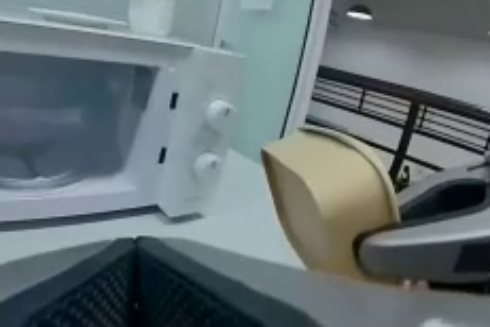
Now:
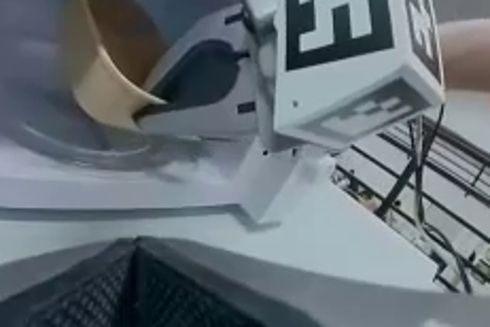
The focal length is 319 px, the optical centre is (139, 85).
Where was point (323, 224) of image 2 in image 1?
[250, 212]
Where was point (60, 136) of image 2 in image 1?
[2, 174]
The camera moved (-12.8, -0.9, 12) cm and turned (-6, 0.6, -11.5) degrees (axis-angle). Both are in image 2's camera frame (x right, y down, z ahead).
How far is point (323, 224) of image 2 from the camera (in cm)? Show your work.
Match in image 1: (250, 212)
Lens distortion: too large to triangulate
Depth ≈ 41.1 cm
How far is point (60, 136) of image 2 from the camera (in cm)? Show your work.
Match in image 1: (2, 174)
Lens distortion: too large to triangulate
Depth ≈ 28.0 cm
